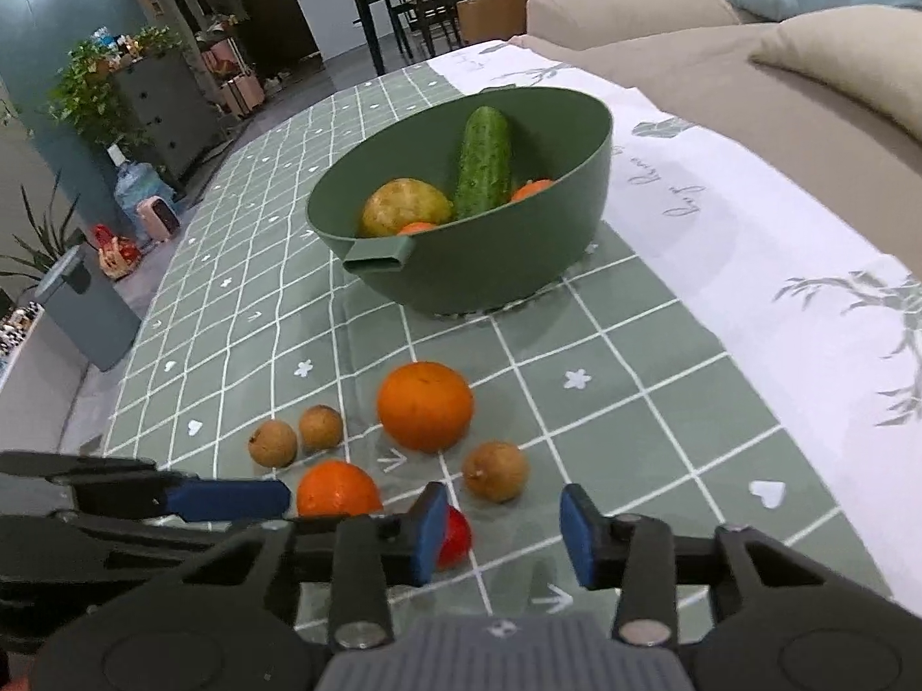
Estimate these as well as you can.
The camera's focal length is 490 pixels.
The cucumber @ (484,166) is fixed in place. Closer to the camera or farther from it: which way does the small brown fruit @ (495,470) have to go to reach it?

Farther.

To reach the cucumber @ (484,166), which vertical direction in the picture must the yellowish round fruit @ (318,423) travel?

Up.

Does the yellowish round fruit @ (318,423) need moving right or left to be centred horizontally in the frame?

Right.

